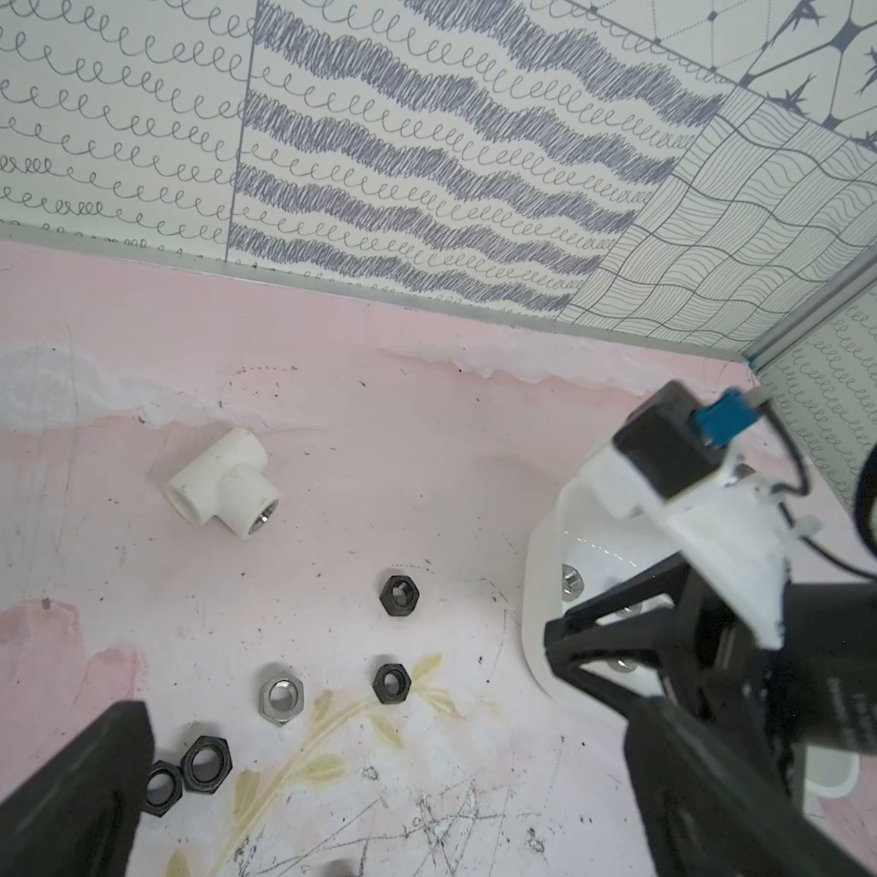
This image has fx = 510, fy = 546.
Would you need to slide right to line up with the silver nut at pixel (280, 695)?
Answer: no
How far in front of the tool tip does the silver nut at pixel (280, 695) sit along the gripper's pointing direction, ignoring sideways offset in mm? Just the number.
Answer: 138
